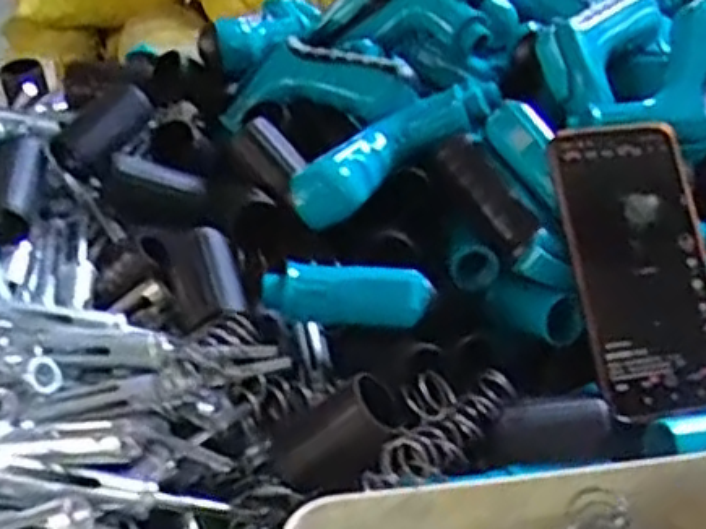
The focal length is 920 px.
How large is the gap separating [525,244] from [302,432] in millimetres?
162

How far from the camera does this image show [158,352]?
468 mm

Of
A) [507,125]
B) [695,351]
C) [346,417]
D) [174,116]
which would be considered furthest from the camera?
[174,116]

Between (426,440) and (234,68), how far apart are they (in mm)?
308

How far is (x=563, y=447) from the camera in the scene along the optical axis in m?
0.465

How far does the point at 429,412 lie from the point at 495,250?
0.403 feet

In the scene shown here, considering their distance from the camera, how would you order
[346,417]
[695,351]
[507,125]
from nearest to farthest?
[346,417] < [695,351] < [507,125]

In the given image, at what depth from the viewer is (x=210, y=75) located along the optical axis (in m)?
0.630

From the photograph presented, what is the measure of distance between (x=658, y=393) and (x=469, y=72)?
0.276 metres

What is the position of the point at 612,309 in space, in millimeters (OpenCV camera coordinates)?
(139, 24, 489)

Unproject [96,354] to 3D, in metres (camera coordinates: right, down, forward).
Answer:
(-0.127, 0.045, 0.464)

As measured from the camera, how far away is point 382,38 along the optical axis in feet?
2.249

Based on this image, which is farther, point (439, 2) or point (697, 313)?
point (439, 2)

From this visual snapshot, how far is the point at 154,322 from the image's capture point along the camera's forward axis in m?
0.515

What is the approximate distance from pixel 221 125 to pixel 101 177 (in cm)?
9.3

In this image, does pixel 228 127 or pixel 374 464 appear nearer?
pixel 374 464

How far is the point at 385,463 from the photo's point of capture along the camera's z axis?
44.1 cm

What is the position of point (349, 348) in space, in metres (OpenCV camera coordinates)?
(-0.002, 0.046, 0.512)

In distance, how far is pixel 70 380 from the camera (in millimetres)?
475

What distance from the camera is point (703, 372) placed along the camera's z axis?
48.2cm

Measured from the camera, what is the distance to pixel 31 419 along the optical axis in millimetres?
443

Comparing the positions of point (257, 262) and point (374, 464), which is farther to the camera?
point (257, 262)

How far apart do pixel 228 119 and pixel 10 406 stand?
25.9 cm
